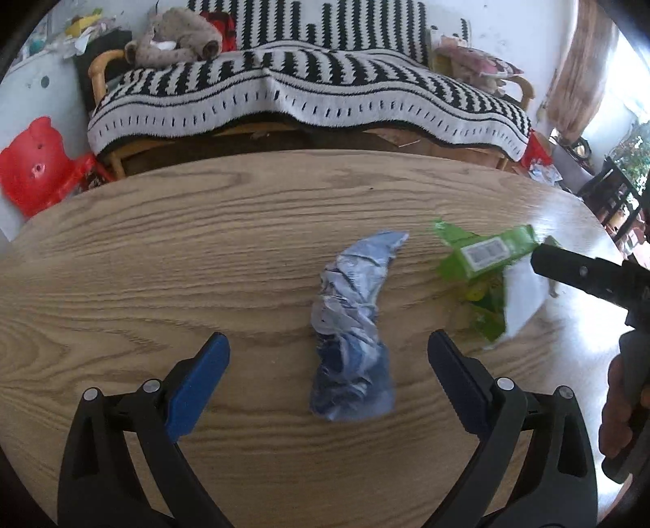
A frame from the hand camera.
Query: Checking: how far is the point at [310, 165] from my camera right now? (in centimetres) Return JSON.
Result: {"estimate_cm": 22.2}
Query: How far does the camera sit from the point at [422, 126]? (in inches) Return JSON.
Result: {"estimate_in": 26.0}
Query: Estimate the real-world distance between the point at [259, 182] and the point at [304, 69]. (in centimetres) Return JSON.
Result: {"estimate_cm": 54.8}
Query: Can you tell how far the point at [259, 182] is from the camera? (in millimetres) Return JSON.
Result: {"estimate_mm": 202}
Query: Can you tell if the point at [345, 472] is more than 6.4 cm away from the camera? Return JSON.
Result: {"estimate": true}
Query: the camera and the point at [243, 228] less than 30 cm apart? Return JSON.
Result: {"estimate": true}
